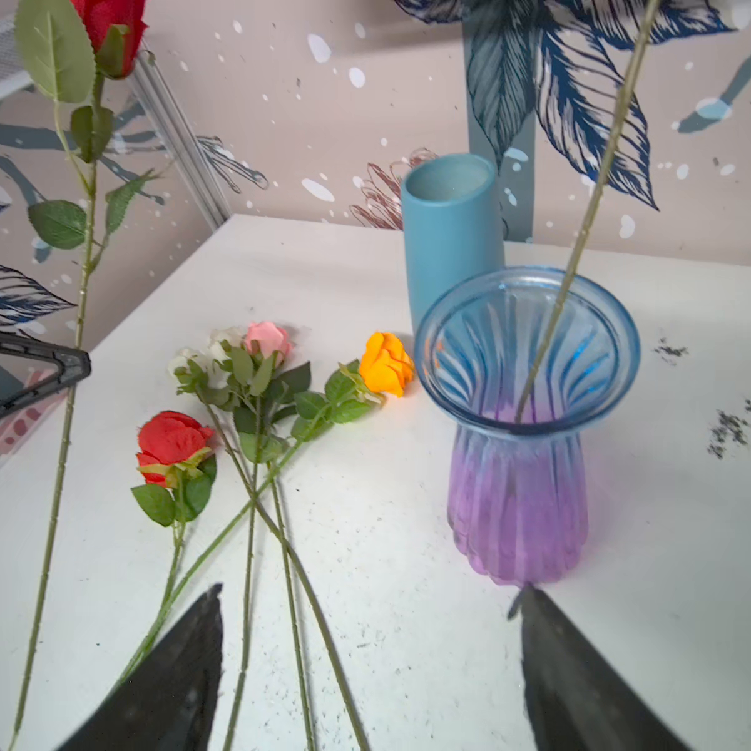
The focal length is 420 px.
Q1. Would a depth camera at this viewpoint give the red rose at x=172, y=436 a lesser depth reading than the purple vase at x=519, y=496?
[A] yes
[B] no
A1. B

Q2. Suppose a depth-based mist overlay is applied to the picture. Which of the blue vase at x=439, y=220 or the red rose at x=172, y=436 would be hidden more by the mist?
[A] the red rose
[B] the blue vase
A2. A

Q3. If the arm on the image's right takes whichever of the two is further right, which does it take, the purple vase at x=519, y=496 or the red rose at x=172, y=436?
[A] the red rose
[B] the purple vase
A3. B

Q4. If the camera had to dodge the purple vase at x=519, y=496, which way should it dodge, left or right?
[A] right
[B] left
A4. B

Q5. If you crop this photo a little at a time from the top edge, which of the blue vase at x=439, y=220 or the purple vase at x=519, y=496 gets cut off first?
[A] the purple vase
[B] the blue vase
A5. B

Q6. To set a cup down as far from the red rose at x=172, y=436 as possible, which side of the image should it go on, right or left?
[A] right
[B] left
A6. A

